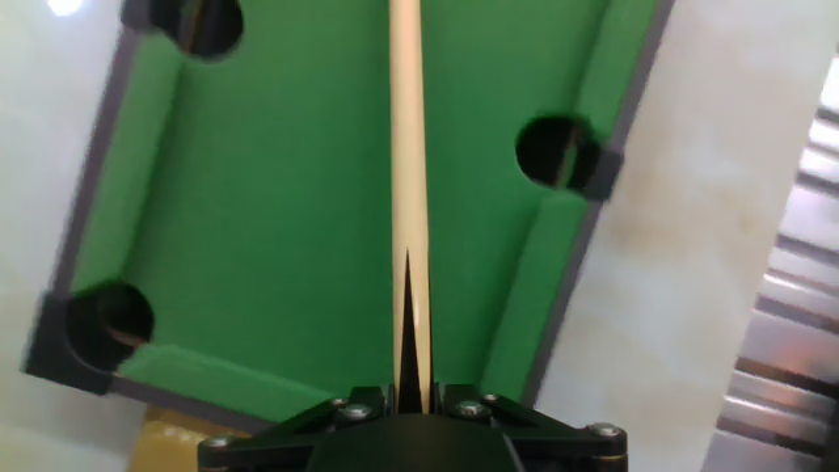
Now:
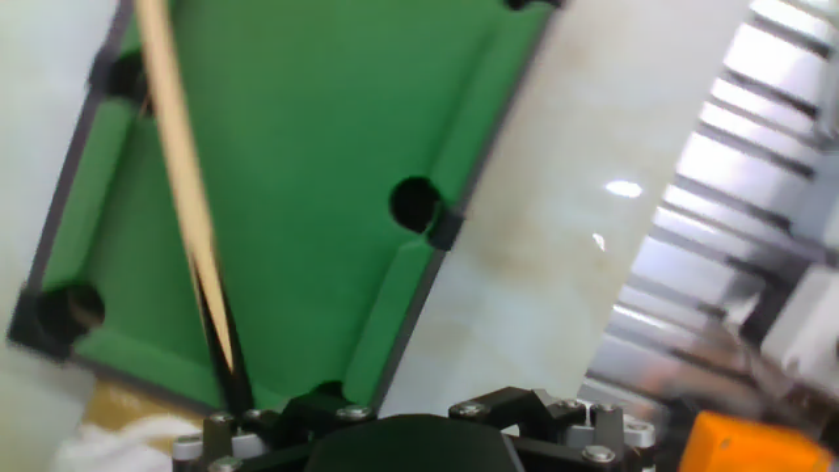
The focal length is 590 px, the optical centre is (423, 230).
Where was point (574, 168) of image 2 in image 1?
[715, 111]
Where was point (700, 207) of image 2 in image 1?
out of view
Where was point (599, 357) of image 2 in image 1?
[749, 339]
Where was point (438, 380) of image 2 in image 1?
[562, 383]
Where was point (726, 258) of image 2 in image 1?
out of view
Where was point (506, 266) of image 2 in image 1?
[639, 236]
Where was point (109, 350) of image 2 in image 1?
[168, 373]
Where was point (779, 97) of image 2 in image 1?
out of view
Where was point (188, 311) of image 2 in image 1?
[269, 312]
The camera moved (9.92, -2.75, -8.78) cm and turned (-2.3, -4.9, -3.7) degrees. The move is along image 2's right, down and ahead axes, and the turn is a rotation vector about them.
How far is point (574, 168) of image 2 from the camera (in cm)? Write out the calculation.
Match in image 1: (715, 111)
Lens distortion: small
Without the rotation = (715, 111) rotated by (2.3, 4.9, 3.7) degrees = (792, 102)
Shift in x = 792 - 574 = 218 px
Pixels from centre = 792 - 423 = 369 px
Depth = (focal length * move right - pixels from centre * move ahead) / shift = (590 * 9.92 - 369 * (-8.78)) / 218 = (5852.8 - (-3239.82)) / 218 = 9092.62 / 218 = 41.7 cm
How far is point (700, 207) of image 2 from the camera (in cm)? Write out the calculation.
Match in image 1: out of view, so can't triangulate
Estimated depth: about 42.7 cm
